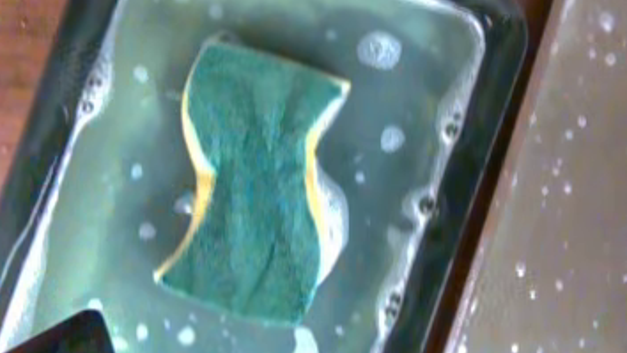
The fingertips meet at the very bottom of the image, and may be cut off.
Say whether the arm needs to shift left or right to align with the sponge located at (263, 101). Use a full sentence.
The sponge located at (263, 101) is positioned to the gripper's left.

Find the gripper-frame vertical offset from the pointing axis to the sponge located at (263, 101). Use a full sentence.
The up/down offset of the sponge located at (263, 101) from the tool axis, in the gripper frame, is 0.026 m down.

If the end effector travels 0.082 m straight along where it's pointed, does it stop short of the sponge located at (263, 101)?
Yes.

